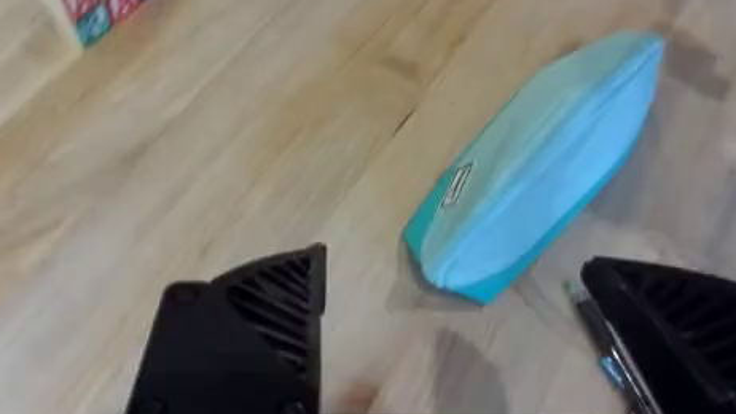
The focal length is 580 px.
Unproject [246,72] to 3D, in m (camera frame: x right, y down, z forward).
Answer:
(-0.095, -0.104, 0.445)

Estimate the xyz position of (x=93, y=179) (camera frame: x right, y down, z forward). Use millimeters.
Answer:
(-191, -19, 391)

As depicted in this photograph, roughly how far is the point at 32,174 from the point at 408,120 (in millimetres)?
273

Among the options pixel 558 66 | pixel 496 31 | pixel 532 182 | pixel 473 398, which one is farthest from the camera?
pixel 496 31

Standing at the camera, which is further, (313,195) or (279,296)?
(313,195)

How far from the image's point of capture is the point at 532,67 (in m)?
0.489

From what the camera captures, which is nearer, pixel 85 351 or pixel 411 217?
pixel 85 351

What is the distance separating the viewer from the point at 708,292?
0.151 meters

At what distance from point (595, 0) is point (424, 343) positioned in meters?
0.348

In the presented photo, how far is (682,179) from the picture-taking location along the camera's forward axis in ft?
1.534

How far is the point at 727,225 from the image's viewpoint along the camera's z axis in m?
0.457

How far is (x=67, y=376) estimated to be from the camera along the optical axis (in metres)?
0.339

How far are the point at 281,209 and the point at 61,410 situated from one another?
0.185 metres

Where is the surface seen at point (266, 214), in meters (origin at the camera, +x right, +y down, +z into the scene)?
(-0.071, 0.005, 0.401)

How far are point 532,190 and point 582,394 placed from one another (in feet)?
0.467

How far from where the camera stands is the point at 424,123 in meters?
0.451

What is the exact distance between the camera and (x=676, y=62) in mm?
515

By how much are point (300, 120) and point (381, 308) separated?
0.504 feet

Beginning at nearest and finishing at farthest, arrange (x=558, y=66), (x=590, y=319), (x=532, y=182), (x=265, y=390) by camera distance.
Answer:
1. (x=265, y=390)
2. (x=532, y=182)
3. (x=590, y=319)
4. (x=558, y=66)

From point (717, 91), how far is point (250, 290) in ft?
1.640

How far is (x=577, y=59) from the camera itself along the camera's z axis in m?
0.426

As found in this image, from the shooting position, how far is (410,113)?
17.83 inches

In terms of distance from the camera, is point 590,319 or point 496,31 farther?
point 496,31
